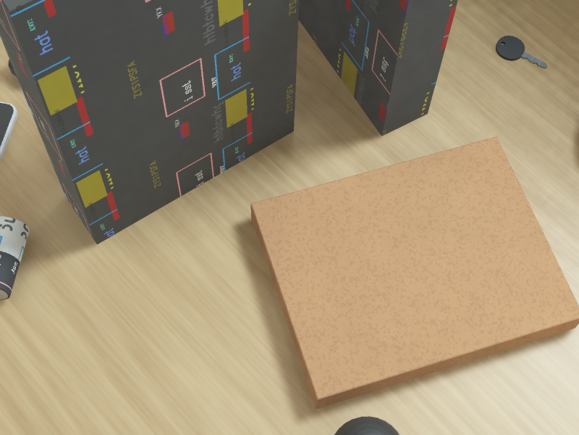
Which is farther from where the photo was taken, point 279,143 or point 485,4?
point 485,4

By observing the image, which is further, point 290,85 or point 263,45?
point 290,85

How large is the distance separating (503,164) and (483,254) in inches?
3.50

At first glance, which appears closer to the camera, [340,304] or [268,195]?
[340,304]

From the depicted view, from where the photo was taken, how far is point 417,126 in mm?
871

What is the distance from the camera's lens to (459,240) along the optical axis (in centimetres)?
79.0

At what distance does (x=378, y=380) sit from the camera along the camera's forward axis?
0.735m

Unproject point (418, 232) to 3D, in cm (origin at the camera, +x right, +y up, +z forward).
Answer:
(10.7, -1.2, 79.2)

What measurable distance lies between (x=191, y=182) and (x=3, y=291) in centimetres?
18.0

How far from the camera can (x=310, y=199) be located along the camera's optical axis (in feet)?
2.639

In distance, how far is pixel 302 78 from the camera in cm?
89.3

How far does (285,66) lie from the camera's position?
2.514 feet

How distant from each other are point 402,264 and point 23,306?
0.312 meters

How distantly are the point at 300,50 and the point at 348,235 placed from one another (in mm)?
213

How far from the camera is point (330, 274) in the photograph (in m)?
0.774

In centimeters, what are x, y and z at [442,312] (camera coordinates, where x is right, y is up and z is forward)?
(12.2, -7.5, 76.1)

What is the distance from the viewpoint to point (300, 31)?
0.917 meters
